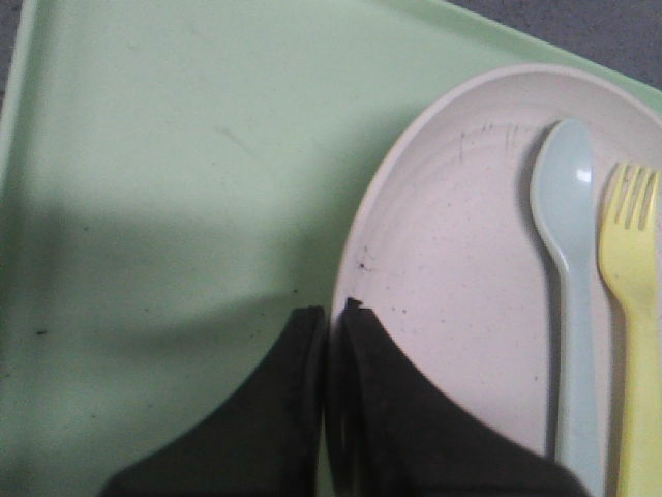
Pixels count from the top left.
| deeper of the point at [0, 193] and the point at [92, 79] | point at [92, 79] |
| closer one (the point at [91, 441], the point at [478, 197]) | point at [91, 441] |
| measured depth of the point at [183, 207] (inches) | 6.0 |
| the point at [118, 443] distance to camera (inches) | 4.9 |
